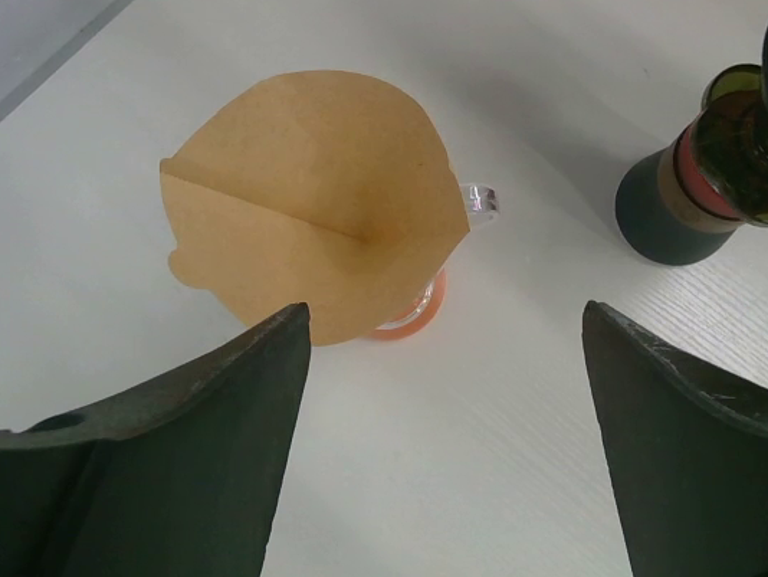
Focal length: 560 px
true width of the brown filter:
4 inches
